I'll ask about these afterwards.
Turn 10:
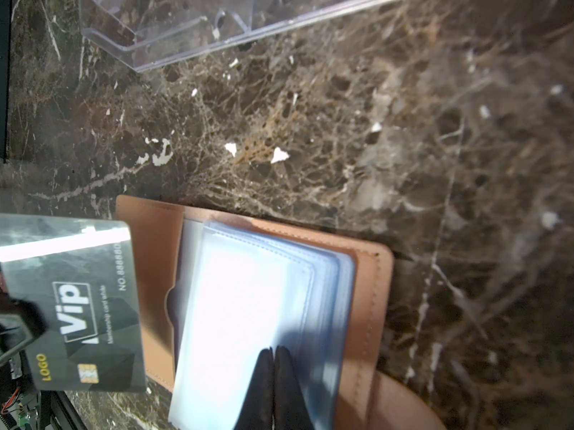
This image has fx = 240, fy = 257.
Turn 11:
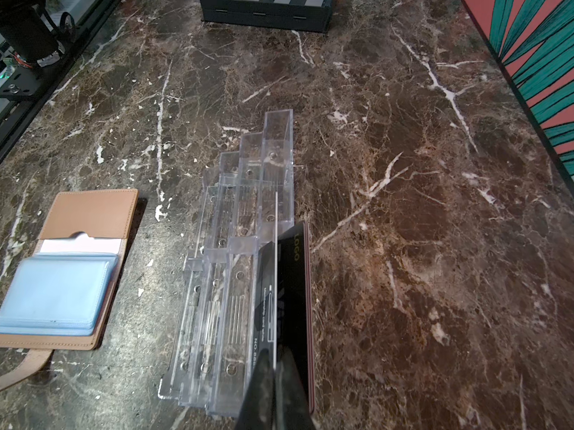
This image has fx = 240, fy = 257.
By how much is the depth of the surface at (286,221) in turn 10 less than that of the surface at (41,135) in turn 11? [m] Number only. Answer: 0.227
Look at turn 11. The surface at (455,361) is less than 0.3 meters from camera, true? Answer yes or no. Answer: yes
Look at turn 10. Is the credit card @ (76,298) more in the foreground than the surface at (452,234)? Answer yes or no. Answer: no
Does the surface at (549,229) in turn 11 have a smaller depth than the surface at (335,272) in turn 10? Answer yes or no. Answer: no
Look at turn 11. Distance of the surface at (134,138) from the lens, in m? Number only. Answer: 0.325
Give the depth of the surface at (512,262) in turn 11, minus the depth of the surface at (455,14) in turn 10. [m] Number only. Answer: 0.172
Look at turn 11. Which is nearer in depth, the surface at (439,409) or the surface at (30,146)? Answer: surface at (439,409)
